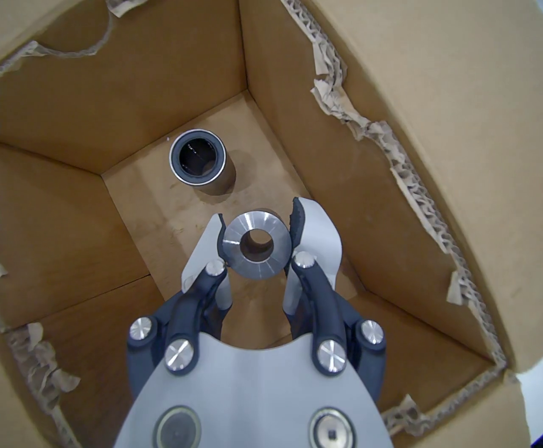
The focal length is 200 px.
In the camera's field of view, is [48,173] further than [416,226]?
Yes

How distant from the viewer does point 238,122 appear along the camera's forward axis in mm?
251

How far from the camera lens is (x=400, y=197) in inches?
4.00

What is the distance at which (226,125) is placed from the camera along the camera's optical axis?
25.1 centimetres

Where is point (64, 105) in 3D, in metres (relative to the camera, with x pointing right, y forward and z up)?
(-0.156, 0.149, 0.087)

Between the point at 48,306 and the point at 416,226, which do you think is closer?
the point at 416,226

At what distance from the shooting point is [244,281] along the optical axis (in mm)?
238

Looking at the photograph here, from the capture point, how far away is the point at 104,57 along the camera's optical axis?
0.444 ft

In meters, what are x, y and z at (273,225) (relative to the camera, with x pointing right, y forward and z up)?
(0.005, 0.104, -0.005)

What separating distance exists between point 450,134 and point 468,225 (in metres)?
0.04

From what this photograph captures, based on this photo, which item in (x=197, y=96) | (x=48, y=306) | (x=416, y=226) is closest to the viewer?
(x=416, y=226)

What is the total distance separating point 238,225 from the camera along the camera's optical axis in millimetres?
107

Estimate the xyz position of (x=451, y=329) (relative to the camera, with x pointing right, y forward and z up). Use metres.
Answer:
(0.117, 0.113, -0.070)

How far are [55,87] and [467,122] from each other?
0.834 feet

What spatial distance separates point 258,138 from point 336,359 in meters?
0.24

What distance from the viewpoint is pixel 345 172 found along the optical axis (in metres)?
0.14

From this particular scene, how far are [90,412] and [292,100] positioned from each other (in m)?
0.25

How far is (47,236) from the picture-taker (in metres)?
0.15

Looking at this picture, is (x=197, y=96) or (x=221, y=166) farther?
(x=197, y=96)

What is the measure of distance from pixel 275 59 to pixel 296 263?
0.15 meters

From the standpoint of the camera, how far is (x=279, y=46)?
131mm

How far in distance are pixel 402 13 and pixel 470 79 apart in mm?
47

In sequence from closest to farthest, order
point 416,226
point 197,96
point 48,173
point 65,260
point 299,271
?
point 299,271, point 416,226, point 65,260, point 48,173, point 197,96
